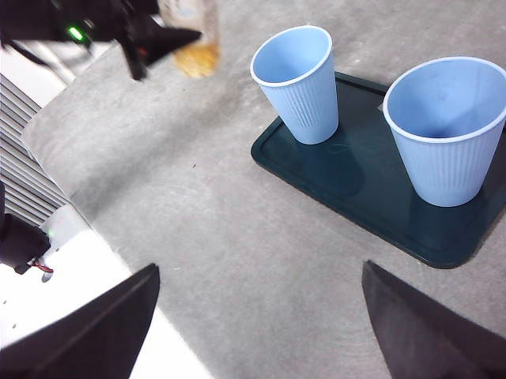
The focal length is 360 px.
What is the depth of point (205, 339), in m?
0.341
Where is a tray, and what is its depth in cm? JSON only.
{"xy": [353, 173], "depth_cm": 37.4}
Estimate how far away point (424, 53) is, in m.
0.431
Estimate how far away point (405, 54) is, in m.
0.441
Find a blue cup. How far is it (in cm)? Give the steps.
Pixel: (292, 66)
Edges: (288, 29), (298, 141)
Apparent span = √((298 − 288)² + (141 − 29)²) = 112 px
True span ≈ 12.0 cm
Depth = focal length × true span ÷ apparent span = 360 × 12.0 ÷ 112 = 38.6 cm
